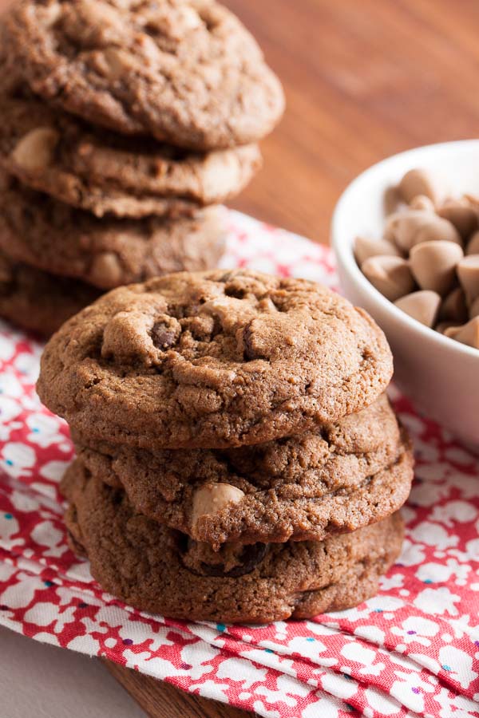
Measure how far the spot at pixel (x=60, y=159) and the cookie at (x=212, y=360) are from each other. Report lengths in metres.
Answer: 0.096 metres
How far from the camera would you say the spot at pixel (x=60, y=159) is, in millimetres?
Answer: 365 millimetres
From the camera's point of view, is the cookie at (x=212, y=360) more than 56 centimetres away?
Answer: no
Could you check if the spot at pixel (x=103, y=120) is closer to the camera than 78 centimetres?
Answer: yes
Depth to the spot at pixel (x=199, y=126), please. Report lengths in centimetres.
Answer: 36.0 centimetres
